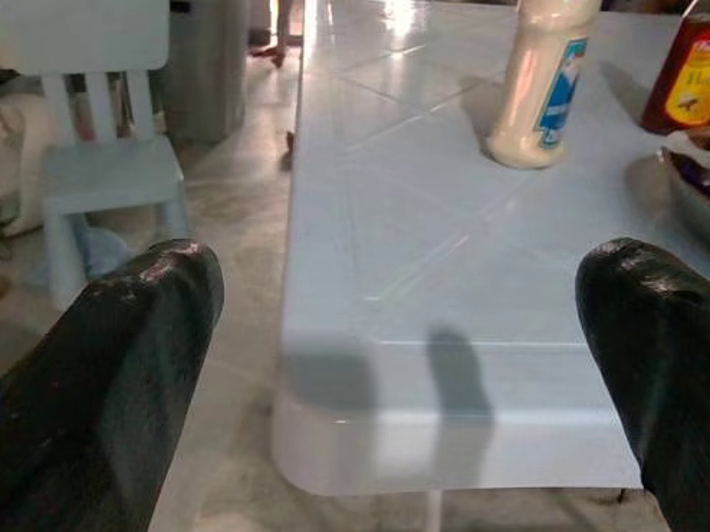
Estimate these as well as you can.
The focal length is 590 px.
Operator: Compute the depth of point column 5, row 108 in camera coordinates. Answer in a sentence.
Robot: The distance between the lens and point column 5, row 108 is 137.8 centimetres.
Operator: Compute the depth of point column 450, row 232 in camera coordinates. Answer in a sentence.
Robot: The distance between the lens and point column 450, row 232 is 30.3 centimetres.
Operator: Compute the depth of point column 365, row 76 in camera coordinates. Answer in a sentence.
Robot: The distance between the lens and point column 365, row 76 is 51.9 centimetres.
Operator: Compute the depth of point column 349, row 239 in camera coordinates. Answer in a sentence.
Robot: The distance between the lens and point column 349, row 239 is 28.8 centimetres.
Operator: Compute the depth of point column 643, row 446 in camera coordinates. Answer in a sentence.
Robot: The distance between the lens and point column 643, row 446 is 8.4 centimetres.
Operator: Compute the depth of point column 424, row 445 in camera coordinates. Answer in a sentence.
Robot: The distance between the lens and point column 424, row 445 is 20.4 centimetres.
